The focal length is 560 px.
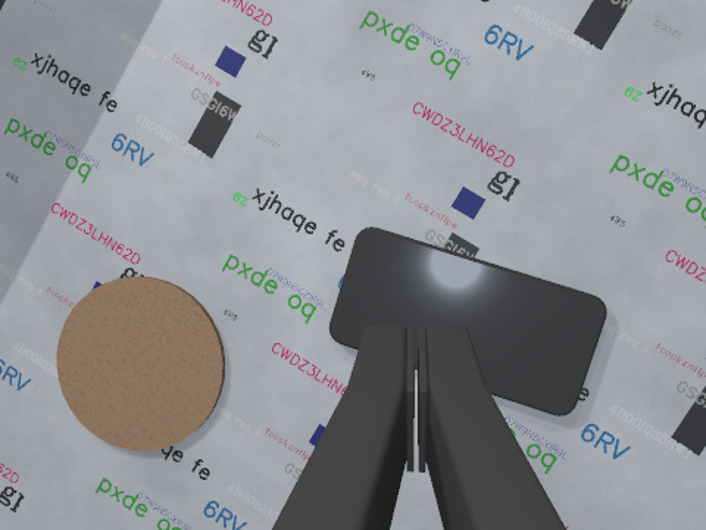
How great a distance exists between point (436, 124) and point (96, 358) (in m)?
0.243

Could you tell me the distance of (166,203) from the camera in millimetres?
340

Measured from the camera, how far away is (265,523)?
1.107 feet

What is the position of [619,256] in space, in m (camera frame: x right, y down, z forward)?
(0.145, -0.004, 0.295)

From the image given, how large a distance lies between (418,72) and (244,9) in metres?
0.107

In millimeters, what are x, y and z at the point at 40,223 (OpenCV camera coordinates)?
(-189, -25, 355)

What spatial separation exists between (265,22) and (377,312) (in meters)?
0.177

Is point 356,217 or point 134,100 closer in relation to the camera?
point 356,217

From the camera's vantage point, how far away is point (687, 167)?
0.943ft

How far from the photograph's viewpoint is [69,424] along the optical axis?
14.06 inches

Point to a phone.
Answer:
(496, 304)

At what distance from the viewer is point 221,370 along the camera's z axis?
1.096 ft

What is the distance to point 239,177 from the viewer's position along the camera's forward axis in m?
0.332

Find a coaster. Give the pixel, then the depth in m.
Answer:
(140, 362), 0.343 m

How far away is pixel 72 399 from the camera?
35.2 cm

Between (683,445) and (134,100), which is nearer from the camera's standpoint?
(683,445)

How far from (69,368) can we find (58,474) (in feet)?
0.224

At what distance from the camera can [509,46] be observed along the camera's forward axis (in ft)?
0.989
